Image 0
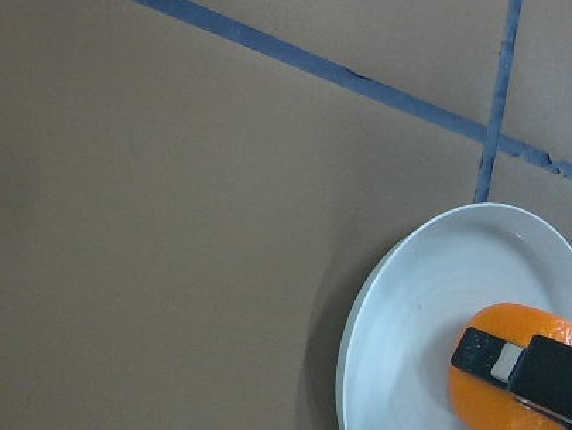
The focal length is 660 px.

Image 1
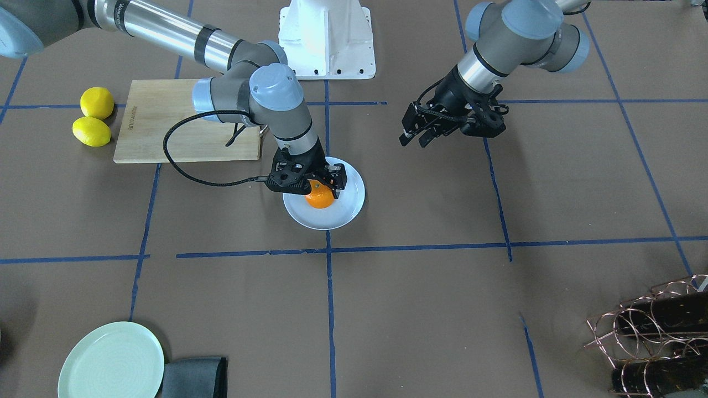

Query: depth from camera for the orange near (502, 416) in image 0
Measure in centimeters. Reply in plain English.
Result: It's roughly 32.8 cm from the lens.
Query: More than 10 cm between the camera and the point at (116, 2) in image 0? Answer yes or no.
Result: yes
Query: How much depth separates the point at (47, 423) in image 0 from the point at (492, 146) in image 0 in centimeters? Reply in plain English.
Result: Around 12.0 cm, I think.
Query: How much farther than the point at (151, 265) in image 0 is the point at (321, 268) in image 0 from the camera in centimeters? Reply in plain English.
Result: 4.3 cm, approximately.
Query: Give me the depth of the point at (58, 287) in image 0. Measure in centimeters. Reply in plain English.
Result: Somewhere near 26.6 cm.
